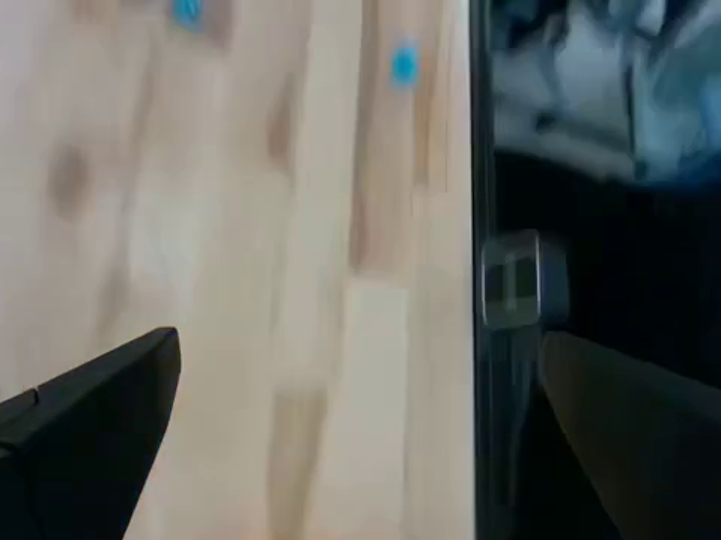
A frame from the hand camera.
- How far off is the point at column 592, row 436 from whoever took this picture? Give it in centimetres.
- Roughly 9.4 centimetres
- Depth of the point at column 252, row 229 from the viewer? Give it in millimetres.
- Roughly 285 millimetres
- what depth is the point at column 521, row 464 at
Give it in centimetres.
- Roughly 32.1 centimetres
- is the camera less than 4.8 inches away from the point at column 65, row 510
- Yes
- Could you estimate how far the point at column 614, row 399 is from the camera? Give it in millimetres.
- Roughly 88 millimetres
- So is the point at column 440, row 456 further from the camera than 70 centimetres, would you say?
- No
